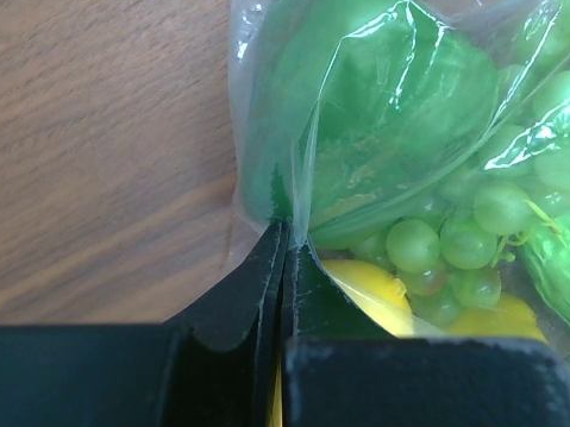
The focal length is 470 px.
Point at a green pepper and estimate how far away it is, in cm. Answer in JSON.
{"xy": [374, 96], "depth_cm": 12.5}
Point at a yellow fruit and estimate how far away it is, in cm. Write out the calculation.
Location: (376, 292)
Edges: (345, 260), (412, 326)
Apparent size = √((412 - 345)² + (326 - 260)²) = 94 px
Real size ≈ 3.0 cm
Distance = focal length · real size / apparent size = 470 · 3.0 / 94 = 15.0 cm
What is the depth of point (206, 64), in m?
0.180
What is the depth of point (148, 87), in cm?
18.1
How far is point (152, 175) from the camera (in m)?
0.190
